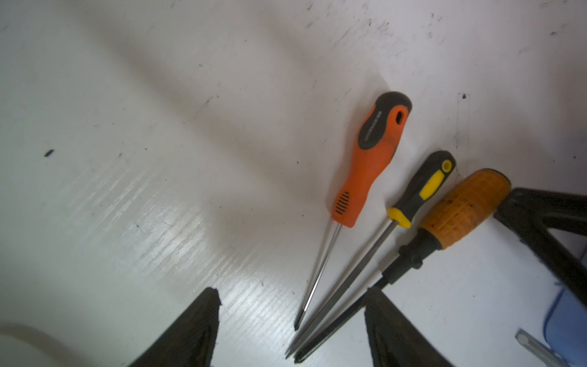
Q: If the robot clears objects from right to left in the image, which does it pick first, the orange-black handle at column 372, row 159 or the amber handle at column 463, row 210?
A: The amber handle
Q: Which direction, left or right, do you sweep the orange-black handle at column 372, row 159 to get it closer to the gripper, as the camera sees it?
A: Left
